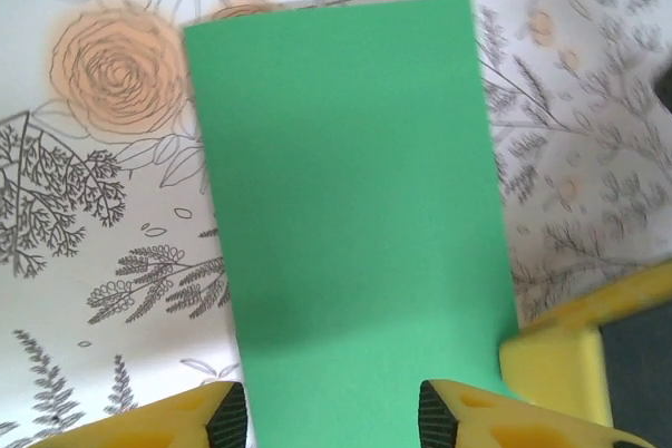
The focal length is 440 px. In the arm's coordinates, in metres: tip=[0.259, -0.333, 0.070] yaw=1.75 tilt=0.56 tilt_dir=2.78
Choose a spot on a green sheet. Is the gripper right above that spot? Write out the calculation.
Green sheet: at (344, 116)
Going straight down, the gripper lands at: (282, 347)
Offset right in the picture: about 0.022 m
Offset up in the picture: about 0.078 m
Picture right, in the arm's axes = (cos(yaw), sin(yaw)) = (cos(1.75), sin(1.75)) = (-0.178, 0.984)
Picture up, in the arm's axes = (-sin(yaw), cos(yaw)) = (-0.984, -0.178)
Move = offset right * picture right + offset up * picture up = 0.022 * (-0.178, 0.984) + 0.078 * (-0.984, -0.178) = (-0.081, 0.008) m
Target = tip + move = (0.259, -0.333) + (-0.081, 0.008) = (0.178, -0.325) m
Length of the move = sqrt((-0.081)^2 + 0.008^2) = 0.081 m
Lined up (within 0.02 m)? 0.081 >= 0.02, so no
